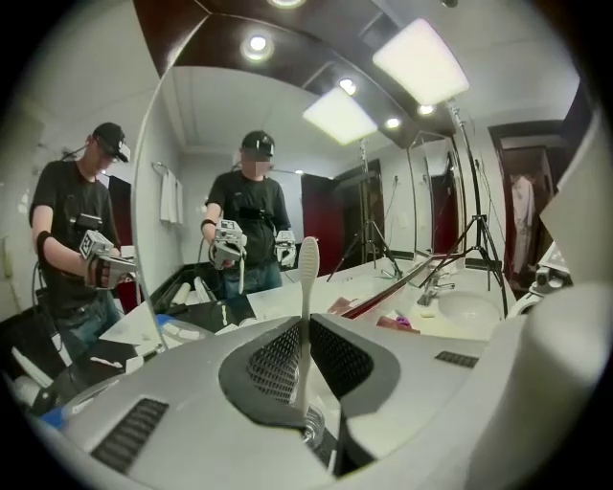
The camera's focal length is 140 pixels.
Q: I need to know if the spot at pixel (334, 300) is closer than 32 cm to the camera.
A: No
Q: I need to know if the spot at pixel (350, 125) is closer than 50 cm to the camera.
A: No
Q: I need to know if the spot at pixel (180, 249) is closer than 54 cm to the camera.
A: No
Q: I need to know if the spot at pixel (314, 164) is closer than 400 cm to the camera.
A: Yes
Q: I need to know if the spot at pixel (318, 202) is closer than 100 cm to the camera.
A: No
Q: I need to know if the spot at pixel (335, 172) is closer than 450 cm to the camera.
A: Yes
